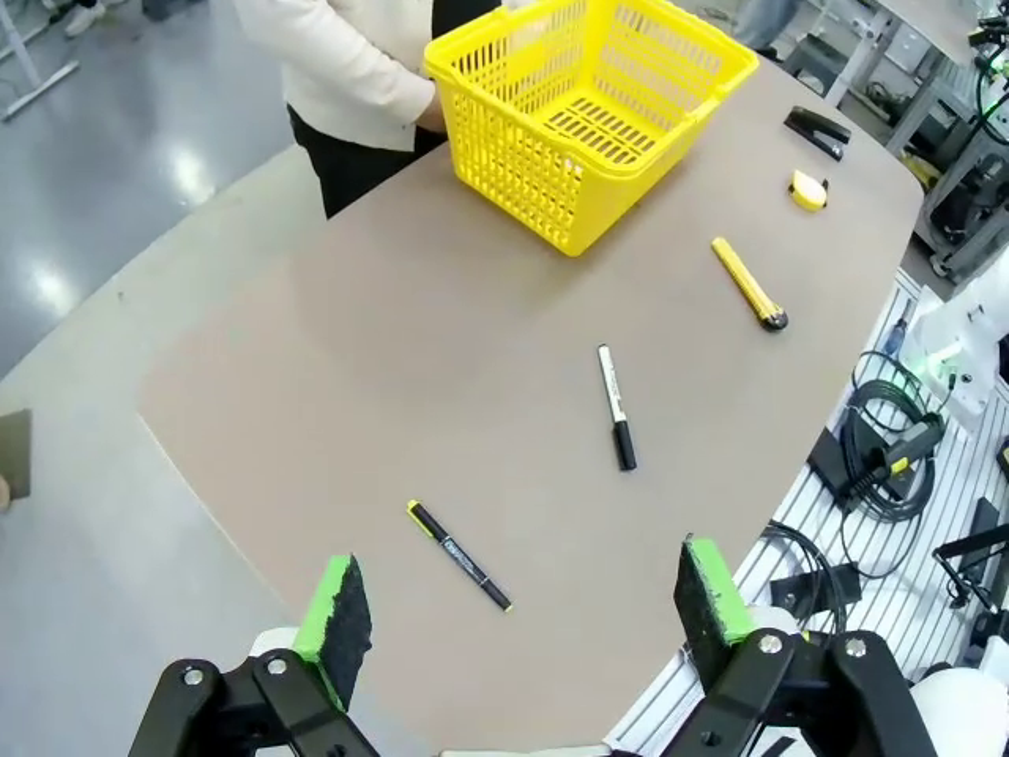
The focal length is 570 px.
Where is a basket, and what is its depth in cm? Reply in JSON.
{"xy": [587, 103], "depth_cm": 76.1}
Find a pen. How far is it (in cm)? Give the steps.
Position in the image: (459, 552)
Edges: (410, 504), (508, 609)
Apparent size = √((508 − 410)² + (609 − 504)²) = 144 px
Actual size ≈ 13.1 cm
Depth = focal length × actual size / apparent size = 570 × 13.1 / 144 = 51.9 cm
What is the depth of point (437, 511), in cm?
52.0
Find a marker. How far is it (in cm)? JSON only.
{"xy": [615, 404], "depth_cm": 57.7}
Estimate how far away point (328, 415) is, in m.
0.545
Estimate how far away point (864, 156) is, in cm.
83.1
